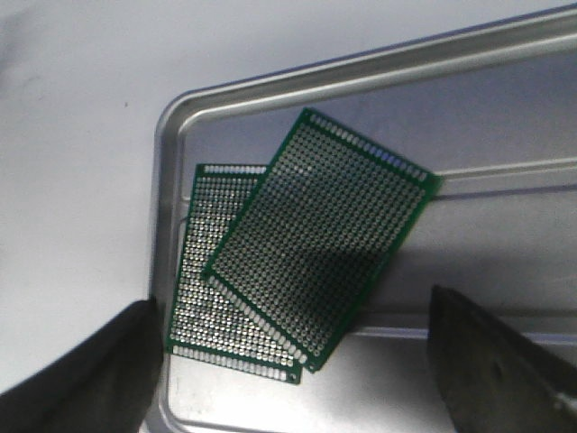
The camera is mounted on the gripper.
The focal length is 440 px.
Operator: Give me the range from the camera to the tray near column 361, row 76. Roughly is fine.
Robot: 17 cm
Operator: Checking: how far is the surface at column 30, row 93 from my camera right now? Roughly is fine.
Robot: 26 cm
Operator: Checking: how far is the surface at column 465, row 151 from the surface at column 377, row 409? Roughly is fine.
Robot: 9 cm
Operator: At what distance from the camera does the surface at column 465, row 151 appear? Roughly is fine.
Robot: 15 cm
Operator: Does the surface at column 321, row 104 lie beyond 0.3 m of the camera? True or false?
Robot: false
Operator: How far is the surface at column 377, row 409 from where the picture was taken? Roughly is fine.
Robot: 15 cm
